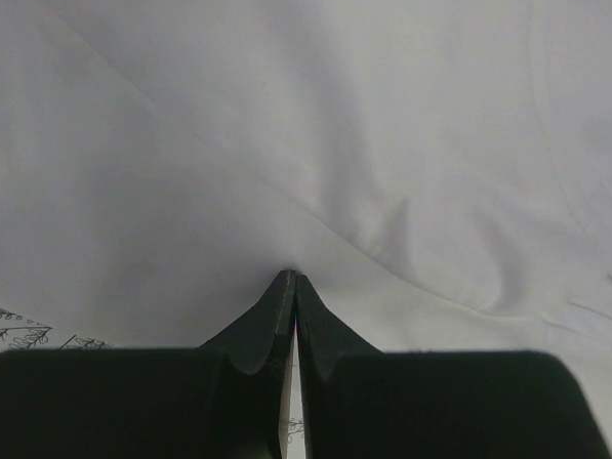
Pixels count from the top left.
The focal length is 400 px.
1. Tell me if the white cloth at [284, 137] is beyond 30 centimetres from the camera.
No
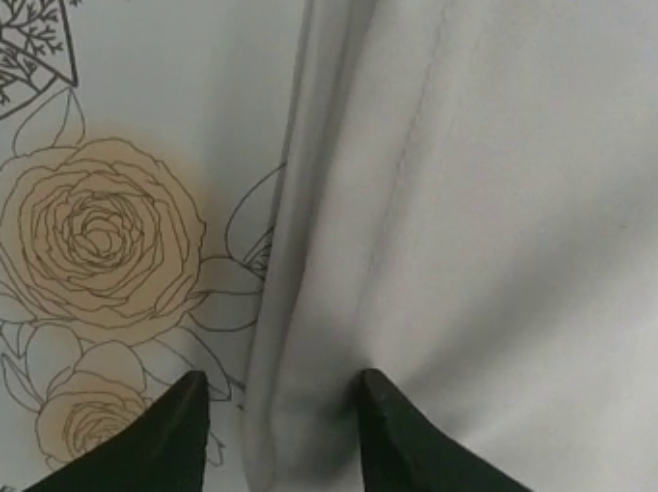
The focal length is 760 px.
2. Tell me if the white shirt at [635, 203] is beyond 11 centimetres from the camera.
Yes
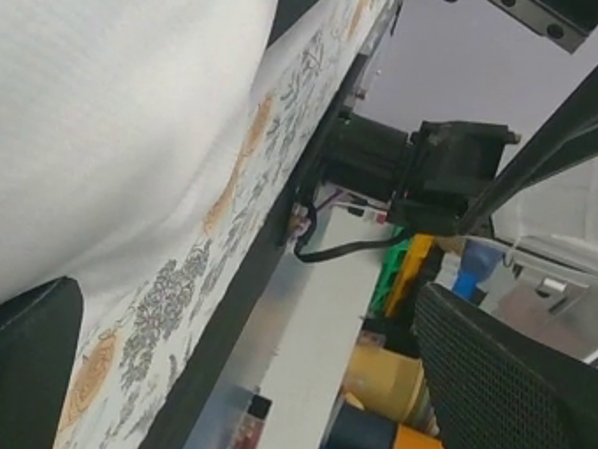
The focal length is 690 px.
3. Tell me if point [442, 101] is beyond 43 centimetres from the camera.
Yes
